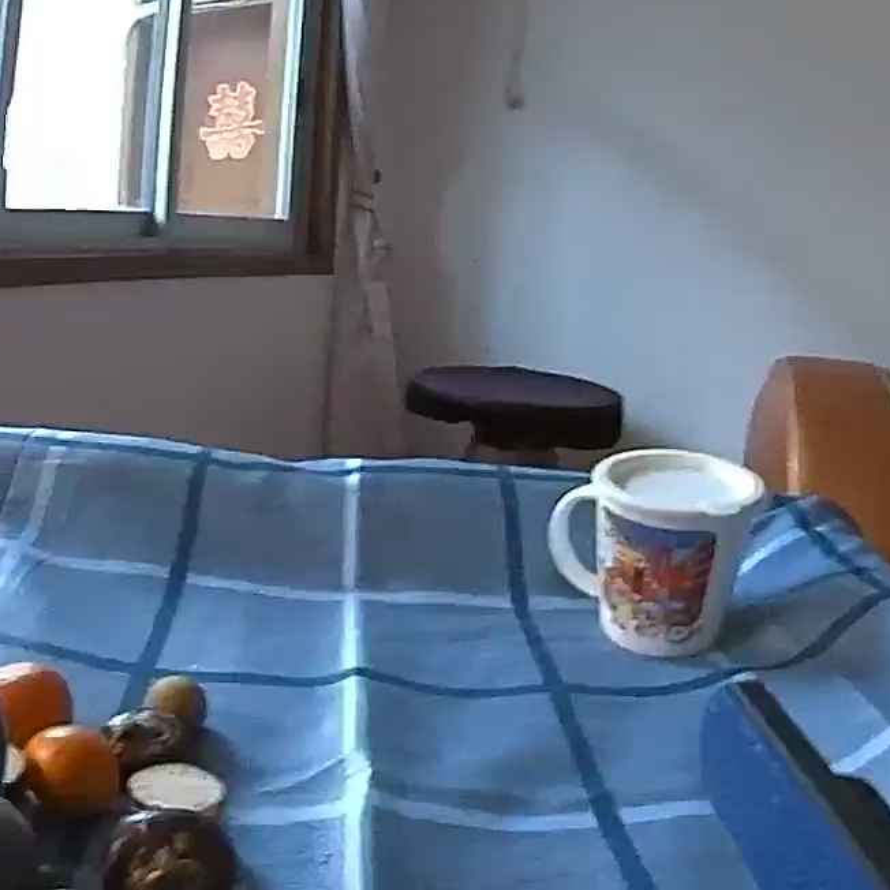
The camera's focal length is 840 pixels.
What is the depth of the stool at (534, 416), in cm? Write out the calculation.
Physical size ≈ 58.5 cm
Edge pixels: (406, 405), (621, 424)
Size in pixels = √((621 - 406)² + (424 - 405)²) = 216 px
Depth = focal length × physical size / size in pixels = 840 × 58.5 / 216 = 227.5 cm
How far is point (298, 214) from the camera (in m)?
2.482
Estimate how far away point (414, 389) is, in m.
2.286
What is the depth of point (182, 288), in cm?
202.6
